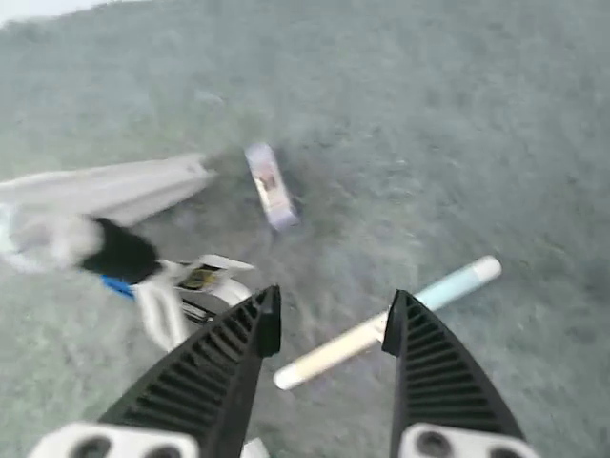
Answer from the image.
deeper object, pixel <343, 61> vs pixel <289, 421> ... pixel <343, 61>
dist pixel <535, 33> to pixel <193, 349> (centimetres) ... 32.8
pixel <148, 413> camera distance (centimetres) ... 8.1
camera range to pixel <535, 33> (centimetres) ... 31.1
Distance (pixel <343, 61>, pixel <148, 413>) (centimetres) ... 34.9
